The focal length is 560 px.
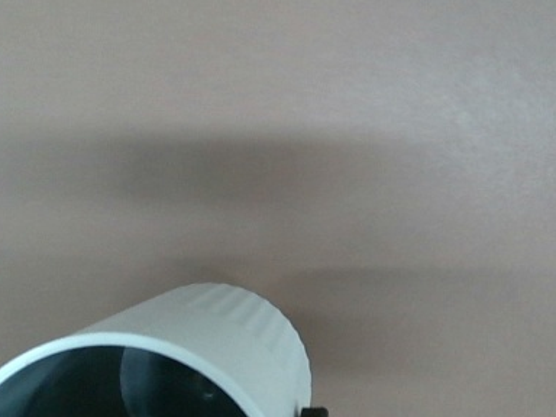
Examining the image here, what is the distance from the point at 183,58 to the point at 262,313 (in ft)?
0.373

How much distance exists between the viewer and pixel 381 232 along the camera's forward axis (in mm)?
246

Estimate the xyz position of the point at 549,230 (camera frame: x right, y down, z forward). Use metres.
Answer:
(0.120, 0.010, 0.236)

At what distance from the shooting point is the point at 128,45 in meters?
0.250

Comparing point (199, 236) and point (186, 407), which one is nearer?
point (186, 407)

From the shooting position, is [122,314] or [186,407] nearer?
[122,314]

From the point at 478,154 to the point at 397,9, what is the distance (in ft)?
0.229

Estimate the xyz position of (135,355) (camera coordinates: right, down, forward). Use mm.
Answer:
(-54, 56, 216)

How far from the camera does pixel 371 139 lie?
0.792 feet

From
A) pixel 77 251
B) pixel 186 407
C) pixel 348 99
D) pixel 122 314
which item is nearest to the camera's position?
pixel 122 314

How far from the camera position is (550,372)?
244 mm

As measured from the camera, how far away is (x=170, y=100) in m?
0.250

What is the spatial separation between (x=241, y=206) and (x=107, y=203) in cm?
6.0

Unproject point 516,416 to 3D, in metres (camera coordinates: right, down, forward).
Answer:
(0.112, 0.098, 0.249)

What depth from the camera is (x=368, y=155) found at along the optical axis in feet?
0.795

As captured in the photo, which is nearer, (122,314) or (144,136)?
(122,314)

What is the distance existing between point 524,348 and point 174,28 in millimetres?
210

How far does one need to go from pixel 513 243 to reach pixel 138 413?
0.559 feet

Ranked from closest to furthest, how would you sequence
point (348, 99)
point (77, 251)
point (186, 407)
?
point (186, 407), point (348, 99), point (77, 251)

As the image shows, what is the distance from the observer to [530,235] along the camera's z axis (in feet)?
0.779

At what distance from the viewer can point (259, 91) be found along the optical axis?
0.803 feet

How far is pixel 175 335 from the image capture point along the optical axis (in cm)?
14.8

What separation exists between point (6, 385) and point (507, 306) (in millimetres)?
198
